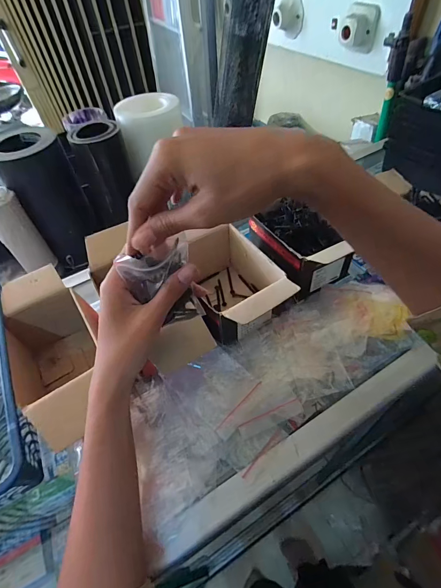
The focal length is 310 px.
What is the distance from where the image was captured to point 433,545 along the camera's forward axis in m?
1.062

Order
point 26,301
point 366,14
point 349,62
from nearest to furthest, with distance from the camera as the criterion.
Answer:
point 26,301 < point 366,14 < point 349,62

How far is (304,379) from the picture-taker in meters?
0.338

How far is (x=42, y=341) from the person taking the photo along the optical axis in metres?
0.396

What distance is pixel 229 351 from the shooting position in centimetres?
36.2

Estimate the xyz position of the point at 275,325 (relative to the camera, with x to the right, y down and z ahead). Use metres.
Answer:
(0.066, 0.038, 0.378)

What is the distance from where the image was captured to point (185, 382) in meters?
0.344

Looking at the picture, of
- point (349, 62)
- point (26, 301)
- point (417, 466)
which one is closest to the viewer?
point (26, 301)

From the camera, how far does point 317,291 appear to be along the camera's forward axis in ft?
1.361

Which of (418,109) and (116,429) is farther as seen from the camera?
(418,109)

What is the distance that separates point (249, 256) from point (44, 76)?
6.936 ft

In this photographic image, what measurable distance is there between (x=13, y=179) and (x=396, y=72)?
1161 millimetres

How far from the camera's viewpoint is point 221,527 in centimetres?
27.7

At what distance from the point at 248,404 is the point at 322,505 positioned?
1.185 metres

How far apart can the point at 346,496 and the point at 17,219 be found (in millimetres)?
1567

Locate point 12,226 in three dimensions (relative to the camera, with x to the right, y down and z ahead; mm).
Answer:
(-703, -228, 1056)

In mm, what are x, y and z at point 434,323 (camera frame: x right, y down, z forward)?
(141, 19, 206)

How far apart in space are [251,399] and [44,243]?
113.4 cm

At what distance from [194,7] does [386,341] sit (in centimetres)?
151.8

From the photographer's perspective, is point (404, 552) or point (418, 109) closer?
point (418, 109)

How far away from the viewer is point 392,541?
1106 mm

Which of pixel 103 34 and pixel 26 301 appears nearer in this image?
pixel 26 301

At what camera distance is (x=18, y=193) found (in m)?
1.088
